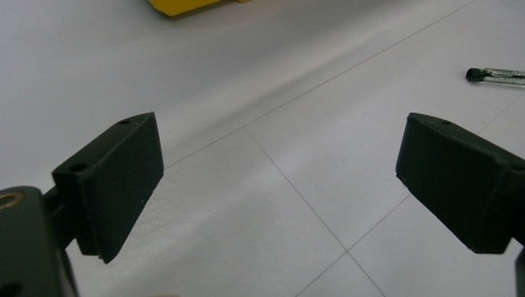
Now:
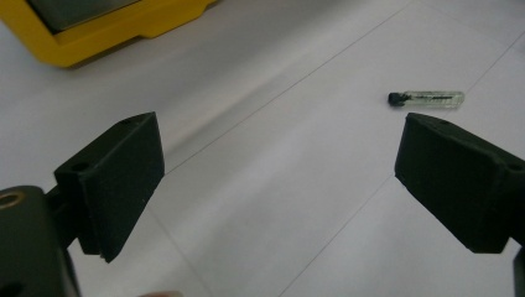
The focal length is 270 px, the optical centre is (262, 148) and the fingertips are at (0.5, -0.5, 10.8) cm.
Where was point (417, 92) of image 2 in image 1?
[497, 70]
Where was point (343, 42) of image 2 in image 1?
[421, 23]
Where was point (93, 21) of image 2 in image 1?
out of view
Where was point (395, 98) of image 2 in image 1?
[475, 73]
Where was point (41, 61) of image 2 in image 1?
[154, 6]
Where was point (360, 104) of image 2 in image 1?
[440, 77]
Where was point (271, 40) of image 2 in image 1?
[353, 15]
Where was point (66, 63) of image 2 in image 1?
[171, 13]
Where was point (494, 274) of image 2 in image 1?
out of view
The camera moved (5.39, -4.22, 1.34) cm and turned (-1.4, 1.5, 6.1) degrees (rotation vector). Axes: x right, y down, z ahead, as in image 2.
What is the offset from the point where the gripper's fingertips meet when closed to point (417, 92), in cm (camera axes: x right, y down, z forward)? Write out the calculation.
In image 1: (497, 70)
Lens distortion: small
Without the rotation = (497, 70) rotated by (1.4, -1.5, -6.1) degrees = (477, 41)
Parallax in x = 477 - 417 = 60 px
Pixels from centre = 477 - 262 = 215 px
Depth = (focal length × move right - pixels from centre × move ahead) / parallax = (270 × 5.39 - 215 × 1.34) / 60 = (1455.3 - 288.1) / 60 = 1167.2 / 60 = 19.5 cm
Right of the camera = (x - centre x) × depth / focal length = (417 - 262) × 19.5 / 270 = 11.2 cm
Down from the camera = (y - centre y) × depth / focal length = (92 - 148) × 19.5 / 270 = -4.0 cm
Offset = (right, down, depth) - fingertips = (11.2, -4.0, 19.5) - (0.5, -0.5, 10.8) = (10.7, -3.5, 8.7) cm
Would the fingertips close on that exact spot? no
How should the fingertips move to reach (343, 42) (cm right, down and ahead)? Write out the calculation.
In image 1: (421, 23)
Lens distortion: small
Without the rotation = (421, 23) rotated by (1.4, -1.5, -6.1) degrees = (399, 1)
Parallax in x = 399 - 343 = 56 px
Pixels from centre = 399 - 262 = 137 px
Depth = (focal length × move right - pixels from centre × move ahead) / parallax = (270 × 5.39 - 137 × 1.34) / 56 = (1455.3 - 183.58) / 56 = 1271.72 / 56 = 22.7 cm
Right of the camera = (x - centre x) × depth / focal length = (343 - 262) × 22.7 / 270 = 6.8 cm
Down from the camera = (y - centre y) × depth / focal length = (42 - 148) × 22.7 / 270 = -8.9 cm
Offset = (right, down, depth) - fingertips = (6.8, -8.9, 22.7) - (0.5, -0.5, 10.8) = (6.3, -8.4, 11.9) cm
Would the fingertips close on that exact spot? no
